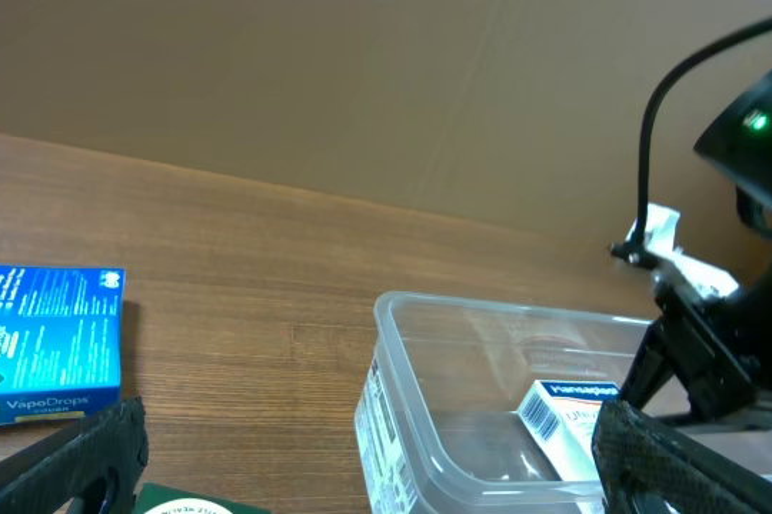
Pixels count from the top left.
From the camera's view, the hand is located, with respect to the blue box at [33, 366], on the right.
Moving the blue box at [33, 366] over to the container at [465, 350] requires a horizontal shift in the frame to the right.
